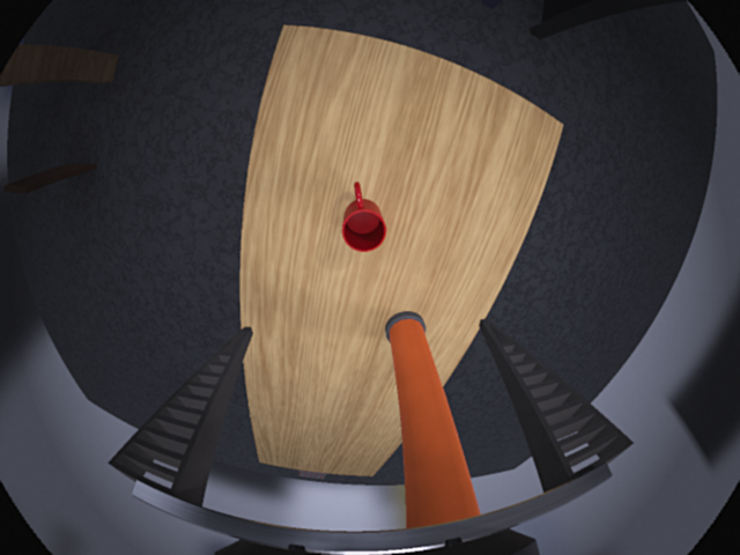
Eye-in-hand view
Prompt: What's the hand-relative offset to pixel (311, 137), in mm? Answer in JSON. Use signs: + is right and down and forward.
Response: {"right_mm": -82, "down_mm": -89, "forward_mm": 360}

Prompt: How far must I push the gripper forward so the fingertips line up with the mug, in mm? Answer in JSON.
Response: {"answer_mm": 354}

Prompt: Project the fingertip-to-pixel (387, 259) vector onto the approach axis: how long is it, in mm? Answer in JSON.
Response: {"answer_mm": 356}

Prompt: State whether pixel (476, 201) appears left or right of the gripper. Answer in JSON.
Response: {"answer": "right"}

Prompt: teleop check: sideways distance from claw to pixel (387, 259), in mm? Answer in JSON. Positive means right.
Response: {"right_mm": 48}

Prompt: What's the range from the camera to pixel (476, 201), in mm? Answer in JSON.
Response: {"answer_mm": 449}

